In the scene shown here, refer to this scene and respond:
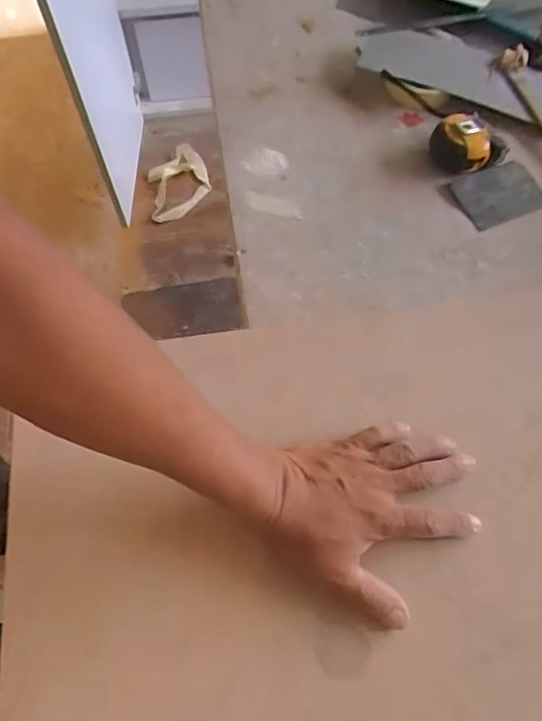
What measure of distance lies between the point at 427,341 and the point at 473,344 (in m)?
0.046

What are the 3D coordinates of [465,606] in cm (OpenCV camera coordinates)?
(15.4, 19.5, 39.0)

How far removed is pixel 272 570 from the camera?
1.297 ft

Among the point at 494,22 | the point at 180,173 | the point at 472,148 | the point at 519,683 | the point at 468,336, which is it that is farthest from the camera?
the point at 180,173

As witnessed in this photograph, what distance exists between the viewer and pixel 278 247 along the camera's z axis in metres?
0.576

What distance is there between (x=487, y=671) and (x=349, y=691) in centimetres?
10.6

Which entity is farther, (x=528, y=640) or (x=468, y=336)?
(x=468, y=336)

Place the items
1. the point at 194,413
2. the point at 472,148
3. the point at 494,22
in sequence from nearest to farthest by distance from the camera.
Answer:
the point at 194,413 < the point at 472,148 < the point at 494,22

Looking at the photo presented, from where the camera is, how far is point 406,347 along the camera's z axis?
0.479m

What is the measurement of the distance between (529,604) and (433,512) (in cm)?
10.3

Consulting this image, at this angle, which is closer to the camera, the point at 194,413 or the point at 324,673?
the point at 194,413

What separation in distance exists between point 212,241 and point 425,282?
1092 millimetres

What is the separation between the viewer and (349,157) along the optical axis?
0.625 m

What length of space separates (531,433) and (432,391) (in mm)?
98

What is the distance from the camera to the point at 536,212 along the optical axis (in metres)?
0.591

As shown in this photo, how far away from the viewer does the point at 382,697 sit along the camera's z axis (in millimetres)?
363

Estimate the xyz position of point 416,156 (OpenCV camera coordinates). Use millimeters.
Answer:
(183, -257, 621)

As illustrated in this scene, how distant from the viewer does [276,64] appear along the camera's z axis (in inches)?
27.94

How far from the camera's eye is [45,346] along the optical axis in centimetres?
24.6

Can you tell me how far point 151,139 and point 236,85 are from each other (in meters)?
1.142

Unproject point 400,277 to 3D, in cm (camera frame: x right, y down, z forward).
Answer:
(14.2, -9.1, 54.1)

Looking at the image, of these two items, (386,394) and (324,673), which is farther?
(386,394)

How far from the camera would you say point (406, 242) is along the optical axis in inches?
22.43
